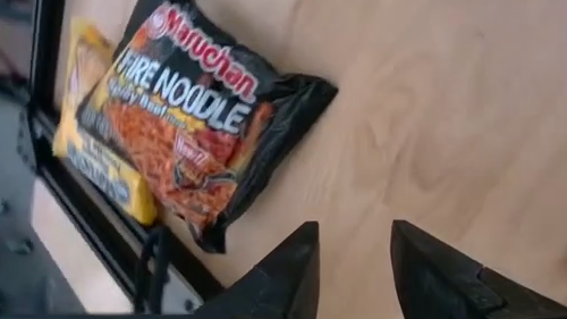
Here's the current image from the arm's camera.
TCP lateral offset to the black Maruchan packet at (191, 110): left: 3.4 inches
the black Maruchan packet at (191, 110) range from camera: 8.3 inches
